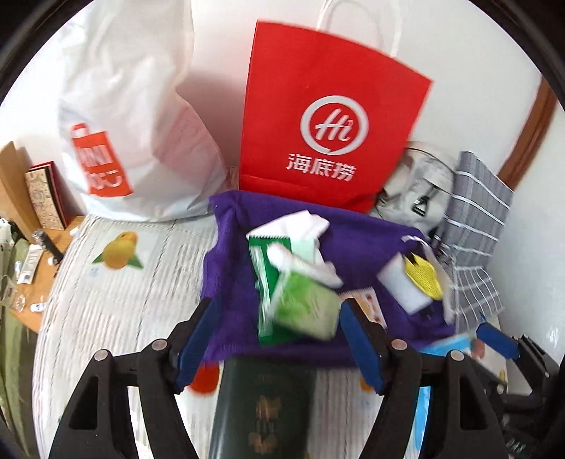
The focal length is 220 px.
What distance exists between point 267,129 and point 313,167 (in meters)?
0.084

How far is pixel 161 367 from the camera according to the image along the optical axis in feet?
0.203

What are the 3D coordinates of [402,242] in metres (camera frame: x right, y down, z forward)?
(0.218, -0.005, 0.342)

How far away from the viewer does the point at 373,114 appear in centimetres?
21.7

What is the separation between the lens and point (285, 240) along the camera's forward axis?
0.265 m

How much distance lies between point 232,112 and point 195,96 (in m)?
0.074

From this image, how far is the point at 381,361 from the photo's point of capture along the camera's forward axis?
6.6cm

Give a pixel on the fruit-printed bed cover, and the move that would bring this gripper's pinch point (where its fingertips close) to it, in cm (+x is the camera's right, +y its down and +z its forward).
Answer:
[116, 317], offset (-19.6, 5.2, 6.7)

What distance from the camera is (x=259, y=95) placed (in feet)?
0.684

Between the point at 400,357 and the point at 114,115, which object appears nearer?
the point at 400,357

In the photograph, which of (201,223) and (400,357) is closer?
(400,357)

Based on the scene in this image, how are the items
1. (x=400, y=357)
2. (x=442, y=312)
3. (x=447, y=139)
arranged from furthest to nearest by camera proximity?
(x=447, y=139) → (x=442, y=312) → (x=400, y=357)

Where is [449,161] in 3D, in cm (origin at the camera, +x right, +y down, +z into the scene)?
(29.8, -14.6, 27.1)

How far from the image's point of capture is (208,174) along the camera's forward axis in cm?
27.6

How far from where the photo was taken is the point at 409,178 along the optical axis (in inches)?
12.36

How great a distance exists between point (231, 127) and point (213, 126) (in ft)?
0.106

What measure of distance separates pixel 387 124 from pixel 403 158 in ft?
0.384

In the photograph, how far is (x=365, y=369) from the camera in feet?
0.242
